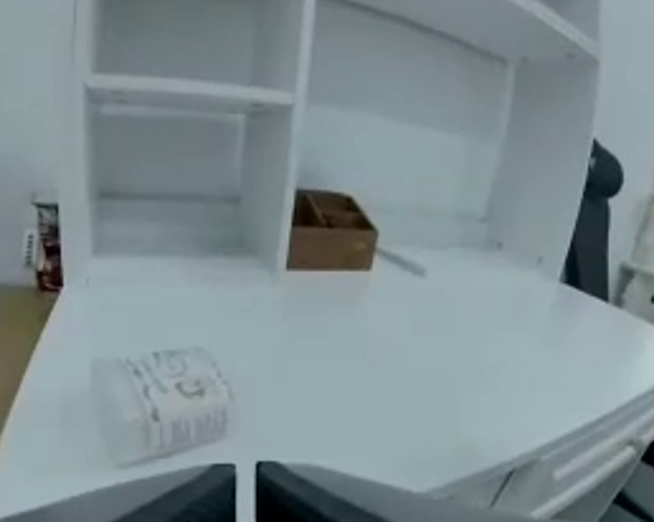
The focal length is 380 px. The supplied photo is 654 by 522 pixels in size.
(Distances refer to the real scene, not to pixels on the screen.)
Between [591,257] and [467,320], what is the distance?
84.0cm

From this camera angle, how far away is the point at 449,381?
0.346m

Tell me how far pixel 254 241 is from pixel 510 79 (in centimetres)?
81.4

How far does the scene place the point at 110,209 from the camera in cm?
59.3

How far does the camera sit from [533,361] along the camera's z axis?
0.417 metres

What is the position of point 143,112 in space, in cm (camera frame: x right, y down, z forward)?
(-30.5, -26.1, 58.5)

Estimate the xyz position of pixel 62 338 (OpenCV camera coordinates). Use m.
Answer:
(-0.238, 0.069, 0.288)

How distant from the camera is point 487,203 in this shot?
103.1cm

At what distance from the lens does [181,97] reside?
452 mm

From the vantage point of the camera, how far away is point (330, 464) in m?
0.218

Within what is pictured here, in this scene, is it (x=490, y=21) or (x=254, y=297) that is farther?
(x=490, y=21)

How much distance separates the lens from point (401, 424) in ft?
0.890

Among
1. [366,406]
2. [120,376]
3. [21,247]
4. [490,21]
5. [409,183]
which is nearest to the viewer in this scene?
[120,376]

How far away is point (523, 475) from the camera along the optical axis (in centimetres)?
29.0

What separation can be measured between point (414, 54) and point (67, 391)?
34.40 inches

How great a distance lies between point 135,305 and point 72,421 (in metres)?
0.196

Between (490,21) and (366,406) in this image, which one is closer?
(366,406)

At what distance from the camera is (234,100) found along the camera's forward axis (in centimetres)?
45.0

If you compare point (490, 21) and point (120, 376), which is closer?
point (120, 376)

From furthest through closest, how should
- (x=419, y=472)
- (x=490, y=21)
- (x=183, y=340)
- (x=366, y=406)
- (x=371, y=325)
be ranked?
(x=490, y=21) > (x=371, y=325) > (x=183, y=340) > (x=366, y=406) > (x=419, y=472)

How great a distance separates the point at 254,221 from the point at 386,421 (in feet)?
1.356

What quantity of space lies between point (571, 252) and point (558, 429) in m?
0.856

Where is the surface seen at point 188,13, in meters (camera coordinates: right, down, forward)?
(-0.217, -0.427, 0.564)
